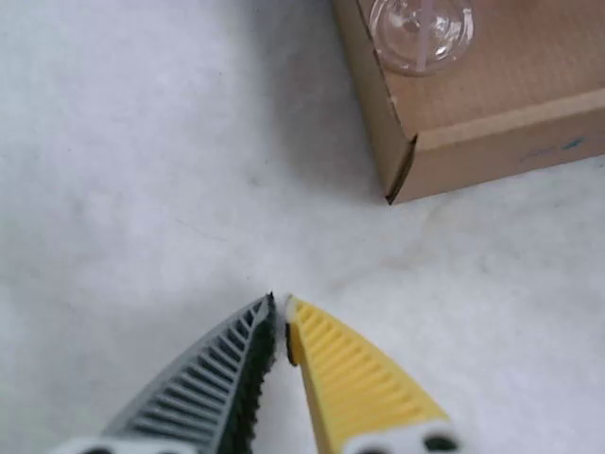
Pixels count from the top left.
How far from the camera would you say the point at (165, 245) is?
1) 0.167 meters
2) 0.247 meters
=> 1) 0.167 meters
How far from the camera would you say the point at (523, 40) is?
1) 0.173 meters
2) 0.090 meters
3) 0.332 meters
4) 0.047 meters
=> 1) 0.173 meters
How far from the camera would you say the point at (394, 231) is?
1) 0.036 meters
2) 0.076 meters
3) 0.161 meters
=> 3) 0.161 meters
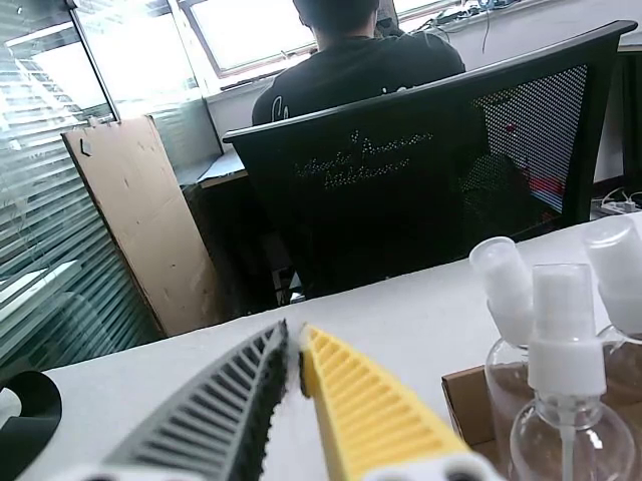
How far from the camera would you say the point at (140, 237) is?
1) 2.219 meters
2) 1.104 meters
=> 2) 1.104 meters
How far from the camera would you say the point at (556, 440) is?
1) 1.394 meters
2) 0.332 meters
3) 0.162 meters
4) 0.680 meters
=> 3) 0.162 meters
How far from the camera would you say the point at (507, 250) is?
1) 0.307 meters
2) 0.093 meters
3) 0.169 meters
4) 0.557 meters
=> 3) 0.169 meters
